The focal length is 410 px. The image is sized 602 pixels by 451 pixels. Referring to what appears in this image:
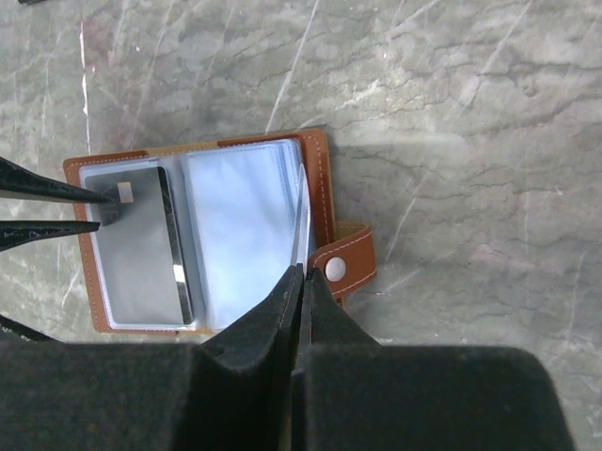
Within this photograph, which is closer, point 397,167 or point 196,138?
point 397,167

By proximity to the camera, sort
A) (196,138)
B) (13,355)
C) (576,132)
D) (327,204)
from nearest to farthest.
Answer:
(13,355), (576,132), (327,204), (196,138)

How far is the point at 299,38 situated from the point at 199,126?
69 millimetres

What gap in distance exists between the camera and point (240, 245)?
0.667 feet

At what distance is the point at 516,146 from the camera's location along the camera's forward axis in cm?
14.7

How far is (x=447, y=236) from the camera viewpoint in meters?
0.165

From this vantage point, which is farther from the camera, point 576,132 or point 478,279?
point 478,279

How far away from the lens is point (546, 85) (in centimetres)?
13.9

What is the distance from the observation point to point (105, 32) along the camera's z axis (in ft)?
0.744

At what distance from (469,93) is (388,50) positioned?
37mm

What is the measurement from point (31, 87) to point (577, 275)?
1.038ft

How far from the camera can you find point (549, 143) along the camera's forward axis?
0.465 feet

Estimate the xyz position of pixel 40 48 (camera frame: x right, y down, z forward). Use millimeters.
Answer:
(-158, -108, 253)

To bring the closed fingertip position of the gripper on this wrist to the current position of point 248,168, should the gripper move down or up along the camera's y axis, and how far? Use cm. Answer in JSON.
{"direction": "up", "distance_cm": 4.4}

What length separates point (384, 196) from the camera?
0.570ft

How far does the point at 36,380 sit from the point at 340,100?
0.527 ft

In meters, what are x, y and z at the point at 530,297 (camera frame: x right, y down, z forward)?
(0.090, 0.028, 0.155)

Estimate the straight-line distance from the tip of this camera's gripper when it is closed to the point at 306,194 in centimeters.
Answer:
4.1

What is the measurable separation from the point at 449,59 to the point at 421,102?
1.8 cm

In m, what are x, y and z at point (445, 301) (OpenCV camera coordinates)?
(0.062, 0.032, 0.171)

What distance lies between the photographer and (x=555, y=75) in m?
0.137

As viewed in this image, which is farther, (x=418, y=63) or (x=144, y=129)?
(x=144, y=129)

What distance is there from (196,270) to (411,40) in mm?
149

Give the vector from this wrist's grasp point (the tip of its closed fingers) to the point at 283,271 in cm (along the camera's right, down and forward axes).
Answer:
(-1.0, 0.4, 4.8)

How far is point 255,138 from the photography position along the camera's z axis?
0.633 feet

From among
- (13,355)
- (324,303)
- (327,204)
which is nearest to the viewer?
(13,355)

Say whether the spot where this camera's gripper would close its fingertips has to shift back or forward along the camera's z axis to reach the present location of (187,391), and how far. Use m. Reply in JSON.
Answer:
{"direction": "back", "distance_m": 0.117}
